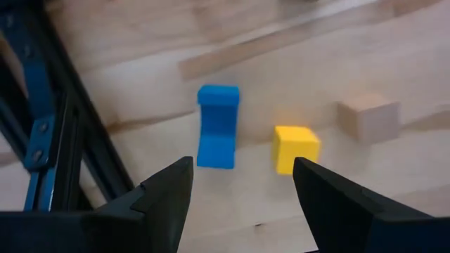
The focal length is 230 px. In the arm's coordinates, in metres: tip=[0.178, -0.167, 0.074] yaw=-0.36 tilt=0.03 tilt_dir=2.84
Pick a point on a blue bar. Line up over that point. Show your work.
Blue bar: at (216, 126)
Going straight down, the gripper lands at: (241, 114)
Offset right in the picture ~ -0.021 m
Offset up in the picture ~ -0.005 m
Picture right, in the arm's axes = (cos(yaw), sin(yaw)) = (cos(-0.36), sin(-0.36)) = (0.936, -0.352)
Picture up, in the arm's axes = (-sin(yaw), cos(yaw)) = (0.352, 0.936)
Move = offset right * picture right + offset up * picture up = -0.021 * (0.936, -0.352) + (-0.005) * (0.352, 0.936) = (-0.021, 0.003) m
New position = tip + move = (0.178, -0.167) + (-0.021, 0.003) = (0.157, -0.164) m
Length of the move = sqrt((-0.021)**2 + 0.003**2) = 0.021 m
Lined up already (within 0.02 m)? 0.021 >= 0.02, so no
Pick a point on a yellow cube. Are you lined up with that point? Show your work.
Yellow cube: at (295, 147)
Going straight down, the gripper lands at: (241, 114)
Offset right in the picture ~ 0.040 m
Offset up in the picture ~ -0.015 m
Picture right, in the arm's axes = (cos(yaw), sin(yaw)) = (cos(-0.36), sin(-0.36)) = (0.936, -0.352)
Picture up, in the arm's axes = (-sin(yaw), cos(yaw)) = (0.352, 0.936)
Move = offset right * picture right + offset up * picture up = 0.040 * (0.936, -0.352) + (-0.015) * (0.352, 0.936) = (0.032, -0.028) m
New position = tip + move = (0.178, -0.167) + (0.032, -0.028) = (0.210, -0.195) m
Length of the move = sqrt(0.032**2 + (-0.028)**2) = 0.043 m
Lined up (within 0.02 m)? 0.043 >= 0.02, so no
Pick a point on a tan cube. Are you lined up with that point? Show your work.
Tan cube: at (368, 120)
Going straight down, the gripper lands at: (241, 114)
Offset right in the picture ~ 0.095 m
Offset up in the picture ~ 0.004 m
Picture right, in the arm's axes = (cos(yaw), sin(yaw)) = (cos(-0.36), sin(-0.36)) = (0.936, -0.352)
Picture up, in the arm's axes = (-sin(yaw), cos(yaw)) = (0.352, 0.936)
Move = offset right * picture right + offset up * picture up = 0.095 * (0.936, -0.352) + 0.004 * (0.352, 0.936) = (0.090, -0.030) m
New position = tip + move = (0.178, -0.167) + (0.090, -0.030) = (0.268, -0.197) m
Length of the move = sqrt(0.090**2 + (-0.030)**2) = 0.095 m
Lined up (within 0.02 m)? 0.095 >= 0.02, so no
